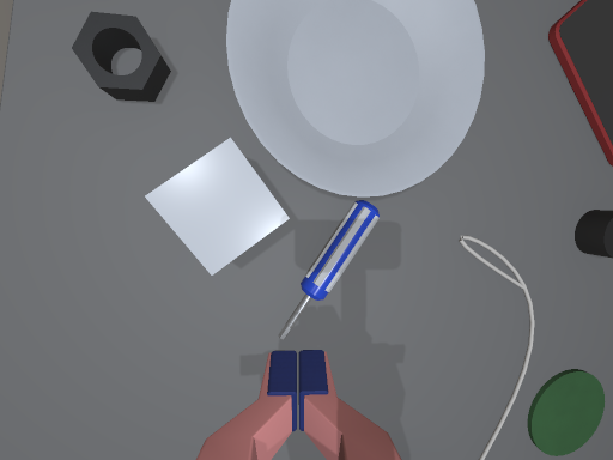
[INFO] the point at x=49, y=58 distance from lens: 16.1cm.
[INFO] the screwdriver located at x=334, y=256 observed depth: 18.7cm.
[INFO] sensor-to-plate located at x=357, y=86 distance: 19.4cm.
